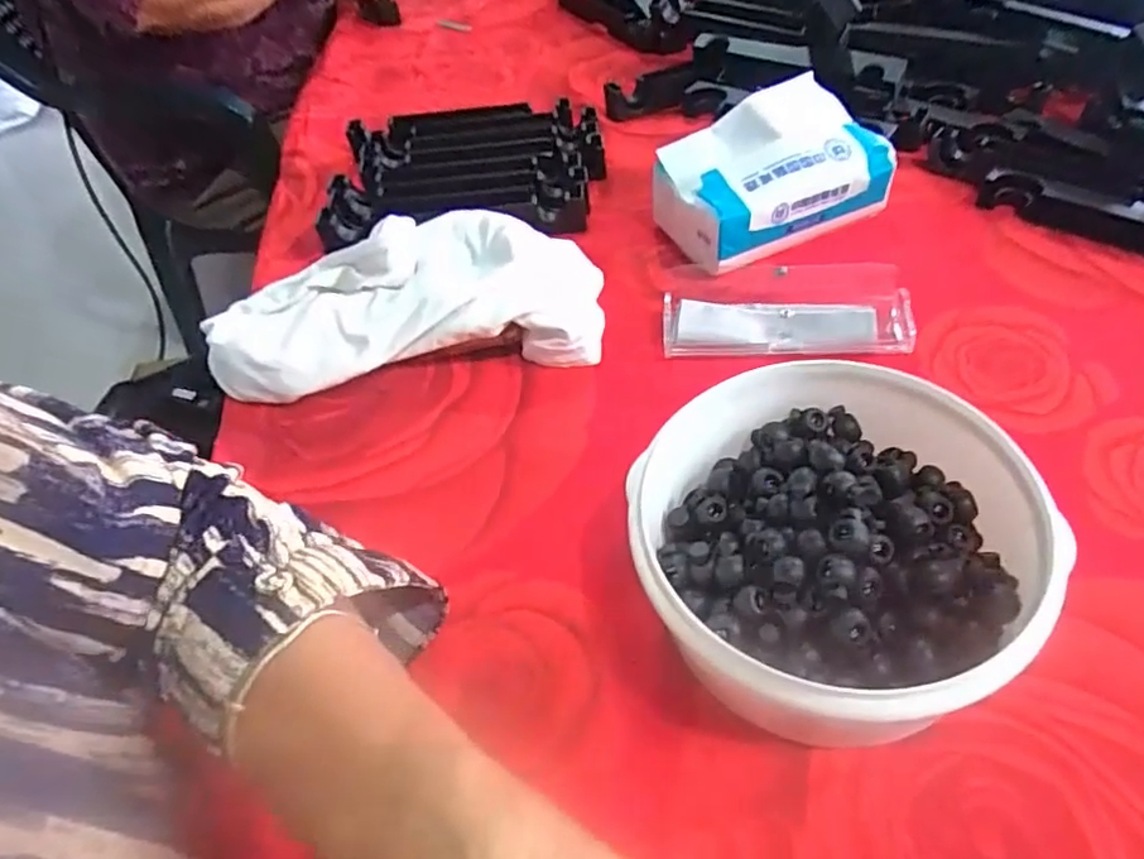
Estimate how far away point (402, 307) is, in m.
0.428
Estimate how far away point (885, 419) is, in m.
0.269
